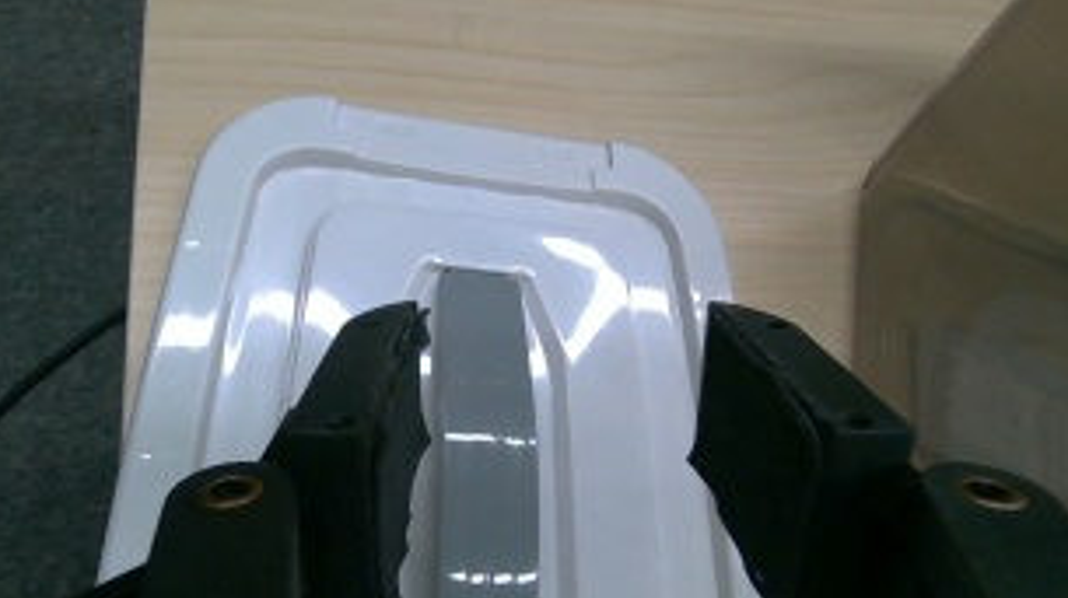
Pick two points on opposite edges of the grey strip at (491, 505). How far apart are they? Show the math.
Physical size ≈ 2.3 cm
Edge pixels: (441, 505), (536, 506)
Apparent size = √((536 − 441)² + (506 − 505)²) = 95 px
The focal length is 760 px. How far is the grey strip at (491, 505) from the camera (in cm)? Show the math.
Depth = focal length × physical size ÷ apparent size = 760 × 2.3 ÷ 95 = 18.4 cm
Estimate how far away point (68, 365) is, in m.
0.779
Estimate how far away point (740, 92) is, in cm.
30.9
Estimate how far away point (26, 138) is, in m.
0.877
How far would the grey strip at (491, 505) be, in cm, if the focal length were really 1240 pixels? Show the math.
Depth = focal length × physical size ÷ apparent size = 1240 × 2.3 ÷ 95 = 30.0 cm
